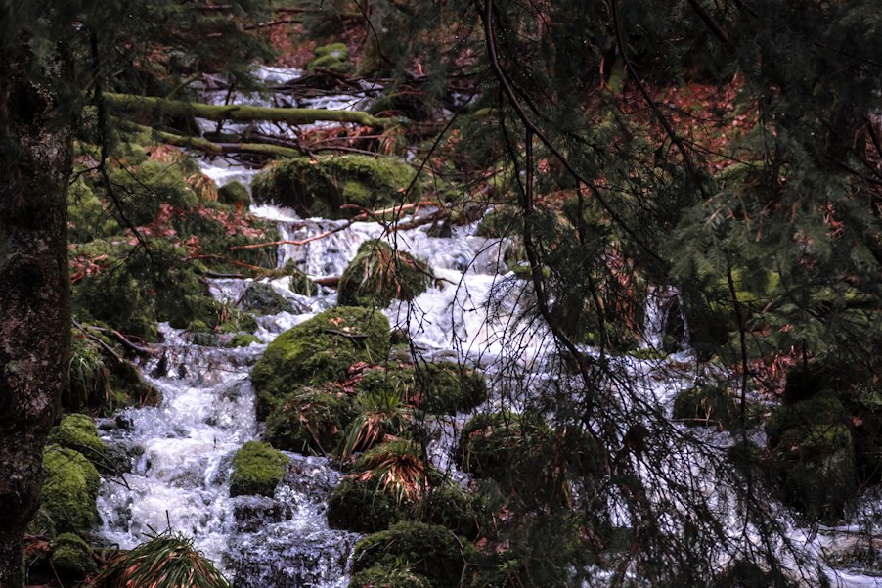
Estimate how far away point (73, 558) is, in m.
6.402
